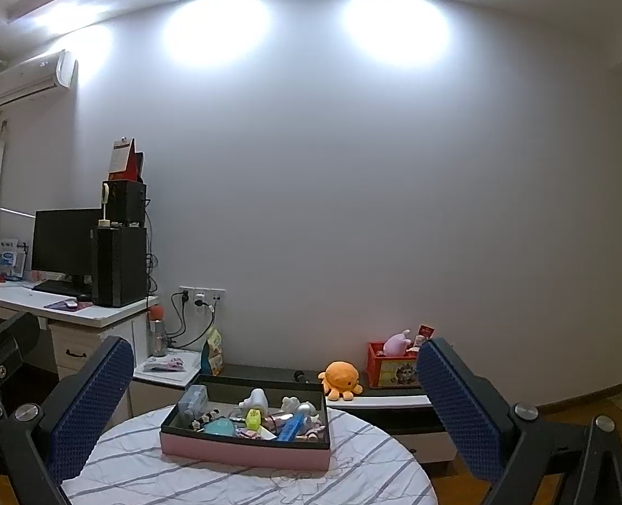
In this picture, how far from the camera is the dark monitor near 65,244? Measure in metres. Reply in plain English.
Seen from the camera, the dark monitor near 65,244 lies at a depth of 1.5 metres.
how far away is pixel 339,290 from the camera in this shot
Measure in metres. Reply in plain English.
Pixel 339,290 sits 1.7 metres from the camera.
What is the distance between the camera and pixel 472,178? Measure in metres. Reply in plain English.
The depth at pixel 472,178 is 1.6 metres.
